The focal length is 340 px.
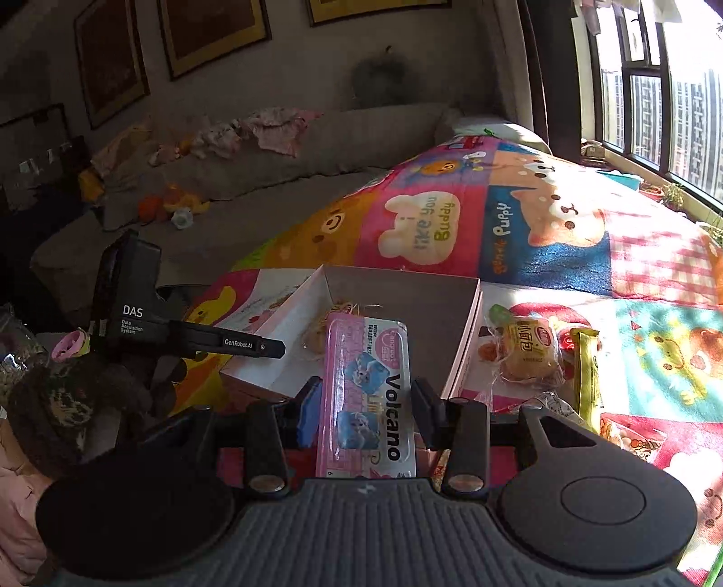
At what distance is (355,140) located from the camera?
4.417 ft

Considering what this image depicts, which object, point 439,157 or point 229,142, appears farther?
point 229,142

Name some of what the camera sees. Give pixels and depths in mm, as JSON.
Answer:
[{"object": "yellow-green stick pack", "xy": [587, 375], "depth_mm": 251}, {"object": "pink Volcano pack", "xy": [366, 397], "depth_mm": 126}]

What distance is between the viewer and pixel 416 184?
593 millimetres

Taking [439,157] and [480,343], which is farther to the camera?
[439,157]

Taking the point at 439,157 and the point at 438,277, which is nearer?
the point at 438,277

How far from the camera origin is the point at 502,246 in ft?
1.486

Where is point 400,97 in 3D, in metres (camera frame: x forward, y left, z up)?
(1.352, -0.158, 0.966)

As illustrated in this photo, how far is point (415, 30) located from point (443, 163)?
1131mm

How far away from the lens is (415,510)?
1.96 inches

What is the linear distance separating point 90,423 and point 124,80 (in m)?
2.435

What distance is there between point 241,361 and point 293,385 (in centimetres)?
6.9

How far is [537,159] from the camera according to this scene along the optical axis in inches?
22.99

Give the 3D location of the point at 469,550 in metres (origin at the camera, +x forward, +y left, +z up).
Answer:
(0.039, -0.016, -0.037)

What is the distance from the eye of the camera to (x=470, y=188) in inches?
20.76

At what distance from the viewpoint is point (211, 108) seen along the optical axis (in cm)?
150.1

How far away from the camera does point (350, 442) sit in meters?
0.113

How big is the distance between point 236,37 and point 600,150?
3.402m
